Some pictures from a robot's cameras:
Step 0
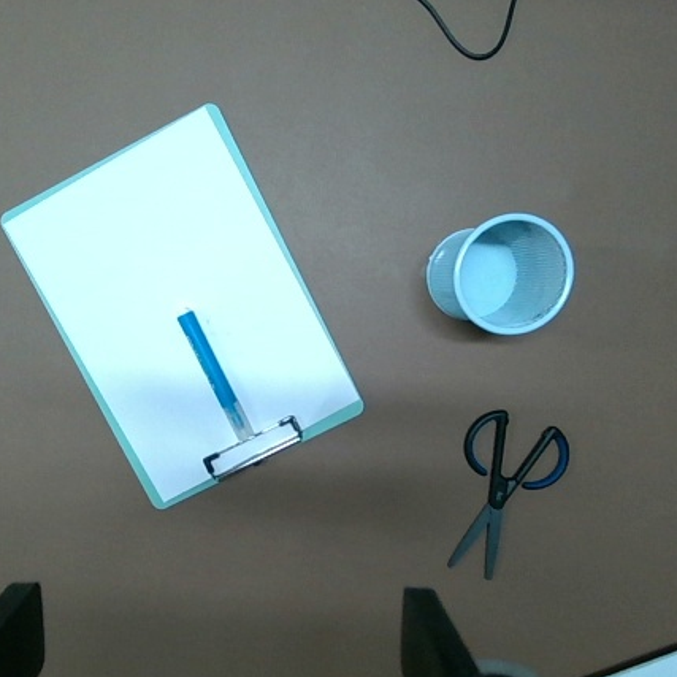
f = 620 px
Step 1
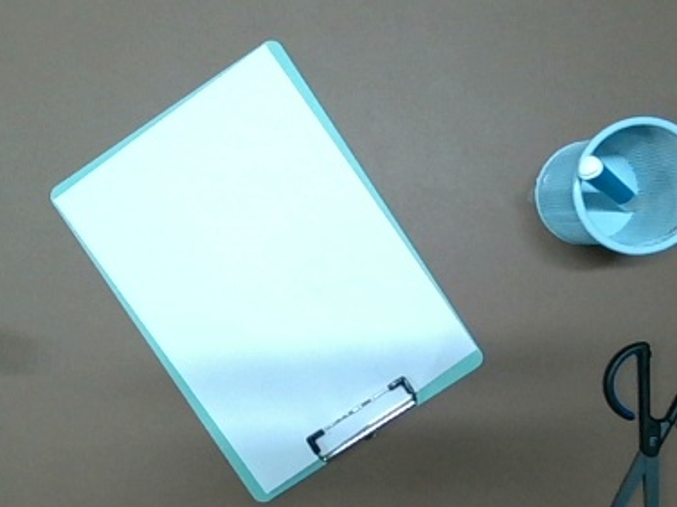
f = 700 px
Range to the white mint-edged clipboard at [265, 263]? I'd estimate 56.0 cm.
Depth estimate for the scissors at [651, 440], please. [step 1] That's 55.7 cm.
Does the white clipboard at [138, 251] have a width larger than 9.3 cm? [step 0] yes
